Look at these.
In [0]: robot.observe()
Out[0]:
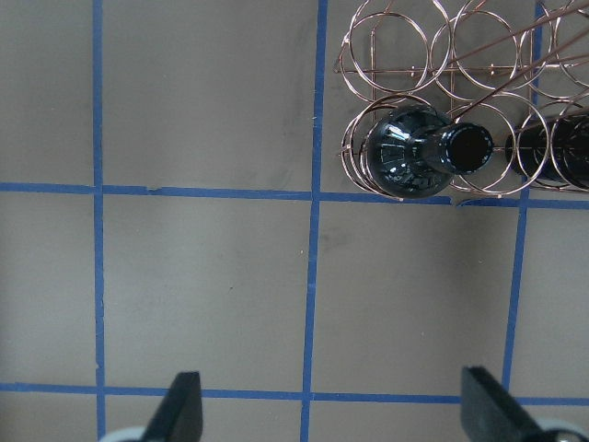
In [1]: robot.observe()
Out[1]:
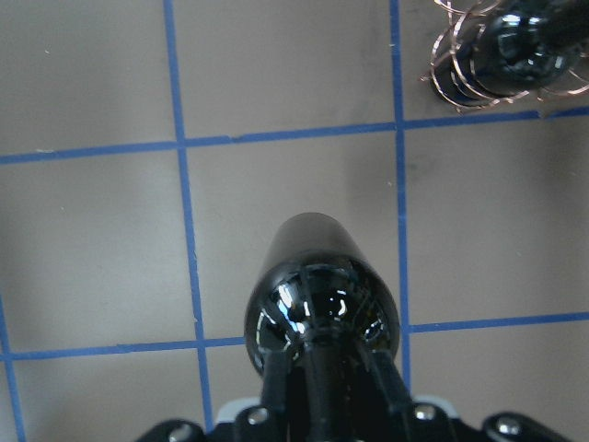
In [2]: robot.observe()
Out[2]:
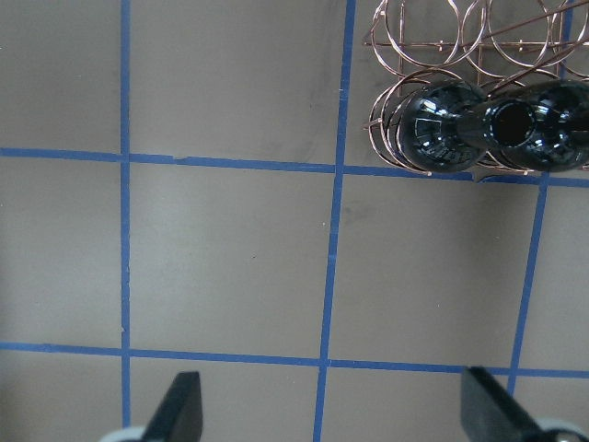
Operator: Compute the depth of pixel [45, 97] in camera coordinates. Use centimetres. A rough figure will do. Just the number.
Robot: 47
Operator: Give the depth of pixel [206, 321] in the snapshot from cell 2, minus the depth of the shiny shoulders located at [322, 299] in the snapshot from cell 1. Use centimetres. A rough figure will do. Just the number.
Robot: 34
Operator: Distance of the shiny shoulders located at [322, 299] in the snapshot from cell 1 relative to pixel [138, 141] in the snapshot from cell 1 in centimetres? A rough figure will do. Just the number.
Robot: 38
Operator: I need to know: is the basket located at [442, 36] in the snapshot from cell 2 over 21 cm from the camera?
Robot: Yes
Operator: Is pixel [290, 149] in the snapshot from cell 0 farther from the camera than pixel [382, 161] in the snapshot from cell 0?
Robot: Yes
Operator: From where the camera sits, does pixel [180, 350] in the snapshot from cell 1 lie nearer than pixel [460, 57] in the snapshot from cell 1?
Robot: No
